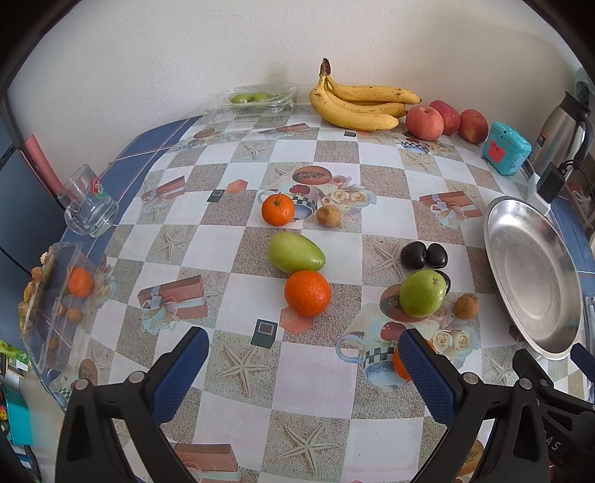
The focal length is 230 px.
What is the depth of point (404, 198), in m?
0.263
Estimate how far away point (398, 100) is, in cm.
33.4
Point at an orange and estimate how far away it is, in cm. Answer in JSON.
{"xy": [306, 287], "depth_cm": 17.9}
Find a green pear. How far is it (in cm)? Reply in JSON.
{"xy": [292, 252], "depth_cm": 19.8}
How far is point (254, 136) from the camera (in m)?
0.359
